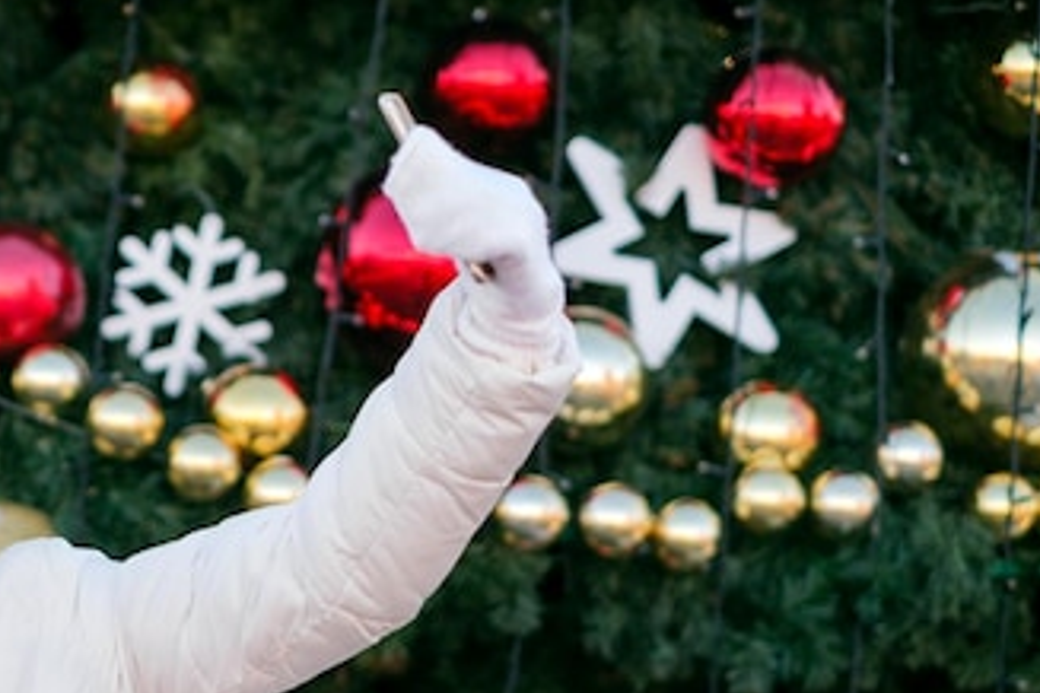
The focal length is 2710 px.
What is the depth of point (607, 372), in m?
2.957
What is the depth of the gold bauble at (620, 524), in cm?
296.5
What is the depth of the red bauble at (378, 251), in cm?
299.4
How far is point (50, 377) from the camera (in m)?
3.014
